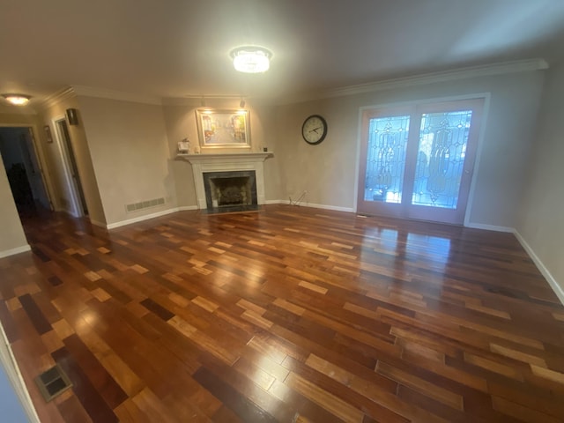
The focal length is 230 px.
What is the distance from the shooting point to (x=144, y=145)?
4.68 m

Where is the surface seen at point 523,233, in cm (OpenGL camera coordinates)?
(329, -31, -315)

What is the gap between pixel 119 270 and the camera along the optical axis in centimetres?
273

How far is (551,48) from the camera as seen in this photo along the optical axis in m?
2.58

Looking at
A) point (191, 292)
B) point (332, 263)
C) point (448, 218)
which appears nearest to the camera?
point (191, 292)

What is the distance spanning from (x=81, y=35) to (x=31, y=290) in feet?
8.40

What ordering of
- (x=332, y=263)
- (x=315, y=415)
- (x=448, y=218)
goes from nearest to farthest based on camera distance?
(x=315, y=415), (x=332, y=263), (x=448, y=218)

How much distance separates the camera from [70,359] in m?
1.58

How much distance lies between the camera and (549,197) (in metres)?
2.59

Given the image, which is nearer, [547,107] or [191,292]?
[191,292]

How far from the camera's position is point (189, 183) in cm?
534

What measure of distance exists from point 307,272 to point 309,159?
10.5ft

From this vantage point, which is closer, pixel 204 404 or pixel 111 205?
pixel 204 404

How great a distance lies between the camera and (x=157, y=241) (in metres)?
3.62

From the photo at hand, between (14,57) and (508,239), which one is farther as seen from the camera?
(508,239)

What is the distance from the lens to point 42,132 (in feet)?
16.9

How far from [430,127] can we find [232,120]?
12.6 feet

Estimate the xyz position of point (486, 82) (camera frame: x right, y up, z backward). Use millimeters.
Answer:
(2948, 1866, -3352)

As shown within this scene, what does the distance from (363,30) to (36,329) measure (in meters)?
3.84

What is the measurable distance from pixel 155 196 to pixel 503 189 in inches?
245

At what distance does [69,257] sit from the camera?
3121mm

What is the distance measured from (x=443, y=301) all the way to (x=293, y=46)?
2948 millimetres

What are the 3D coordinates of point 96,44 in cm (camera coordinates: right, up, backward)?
(-186, 168, -233)
